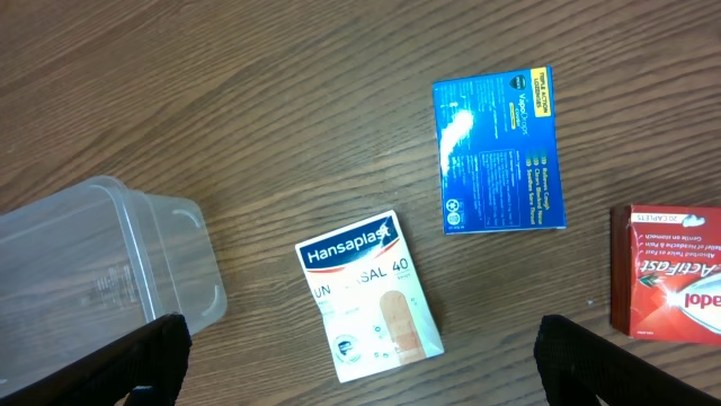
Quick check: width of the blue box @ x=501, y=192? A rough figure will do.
8 cm
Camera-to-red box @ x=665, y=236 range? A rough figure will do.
23 cm
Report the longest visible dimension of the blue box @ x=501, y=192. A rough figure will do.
11 cm
